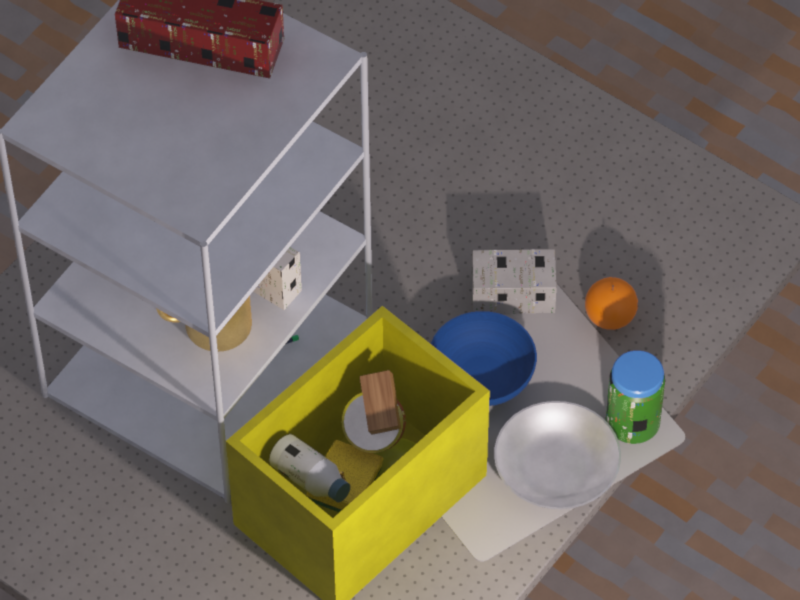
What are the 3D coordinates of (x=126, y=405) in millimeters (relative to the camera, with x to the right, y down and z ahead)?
(-387, 149, 4619)

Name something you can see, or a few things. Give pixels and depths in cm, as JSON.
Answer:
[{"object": "block", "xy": [380, 402], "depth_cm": 441.2}, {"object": "bowl", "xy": [557, 455], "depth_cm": 457.4}]

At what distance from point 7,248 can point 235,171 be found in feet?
5.83

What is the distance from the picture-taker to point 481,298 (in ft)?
15.36

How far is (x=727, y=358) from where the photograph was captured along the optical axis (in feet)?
18.57

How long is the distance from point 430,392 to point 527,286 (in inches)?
10.50

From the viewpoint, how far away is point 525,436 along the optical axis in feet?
15.03

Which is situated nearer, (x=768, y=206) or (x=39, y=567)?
(x=39, y=567)

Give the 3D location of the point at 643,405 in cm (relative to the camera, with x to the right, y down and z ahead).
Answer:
(33.6, 14.6, 450.0)

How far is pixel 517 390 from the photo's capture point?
4.58 meters

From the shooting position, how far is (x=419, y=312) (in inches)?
185.79

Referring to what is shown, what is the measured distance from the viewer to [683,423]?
5584mm

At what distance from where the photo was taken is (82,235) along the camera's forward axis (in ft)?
14.06

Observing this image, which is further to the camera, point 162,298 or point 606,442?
point 606,442

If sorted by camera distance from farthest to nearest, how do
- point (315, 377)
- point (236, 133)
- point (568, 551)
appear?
point (568, 551), point (315, 377), point (236, 133)

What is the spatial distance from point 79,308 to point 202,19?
1.731ft

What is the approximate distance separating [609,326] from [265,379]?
19.58 inches

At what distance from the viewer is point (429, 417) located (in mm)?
4545
